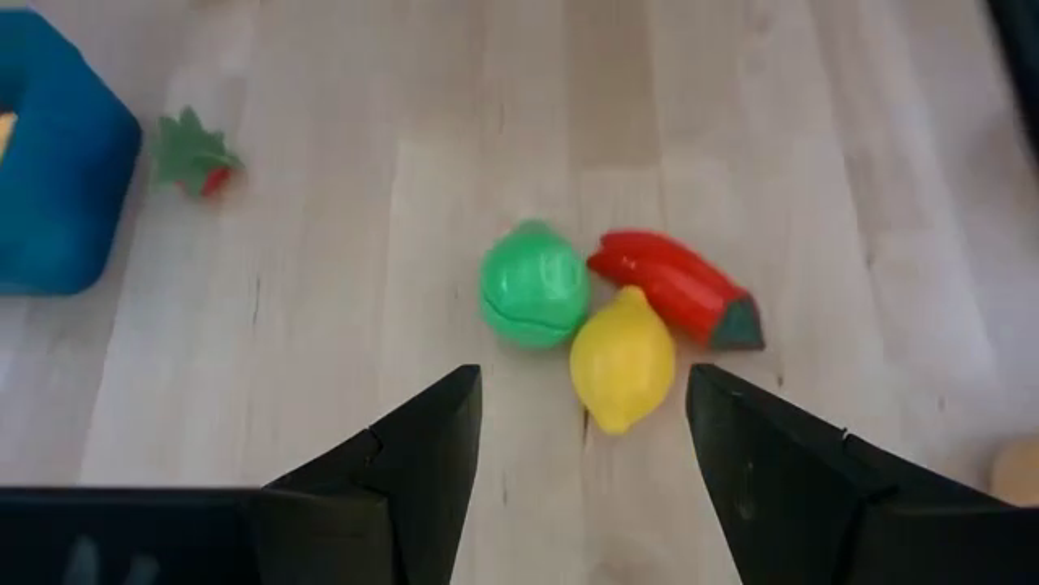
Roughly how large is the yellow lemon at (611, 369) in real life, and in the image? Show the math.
Real span ≈ 4.5 cm
Edge pixels: (578, 396), (666, 326)
Apparent span = sqrt((666 - 578)^2 + (396 - 326)^2) = 112 px
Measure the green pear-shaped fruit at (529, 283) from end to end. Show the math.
Real span ≈ 4.8 cm
Edge pixels: (493, 247), (576, 330)
Apparent span = sqrt((576 - 493)^2 + (330 - 247)^2) = 117 px
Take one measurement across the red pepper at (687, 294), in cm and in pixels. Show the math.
Real span ≈ 8.6 cm
Edge pixels: (605, 233), (761, 348)
Apparent span = sqrt((761 - 605)^2 + (348 - 233)^2) = 194 px
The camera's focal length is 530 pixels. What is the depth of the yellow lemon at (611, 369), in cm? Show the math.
Distance = focal length * real span / apparent span = 530 * 4.5 / 112 = 21.3 cm
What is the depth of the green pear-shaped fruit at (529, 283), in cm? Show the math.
Distance = focal length * real span / apparent span = 530 * 4.8 / 117 = 21.7 cm
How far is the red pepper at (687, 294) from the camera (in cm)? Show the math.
Distance = focal length * real span / apparent span = 530 * 8.6 / 194 = 23.5 cm
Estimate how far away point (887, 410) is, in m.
0.224
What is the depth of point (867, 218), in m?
0.256
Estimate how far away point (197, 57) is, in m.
0.310
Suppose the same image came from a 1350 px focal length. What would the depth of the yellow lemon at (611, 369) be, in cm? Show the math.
Distance = focal length * real span / apparent span = 1350 * 4.5 / 112 = 54.2 cm
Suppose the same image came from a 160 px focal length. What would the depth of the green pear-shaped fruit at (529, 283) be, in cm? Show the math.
Distance = focal length * real span / apparent span = 160 * 4.8 / 117 = 6.6 cm
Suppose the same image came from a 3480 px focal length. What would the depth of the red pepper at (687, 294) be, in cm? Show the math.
Distance = focal length * real span / apparent span = 3480 * 8.6 / 194 = 154.3 cm
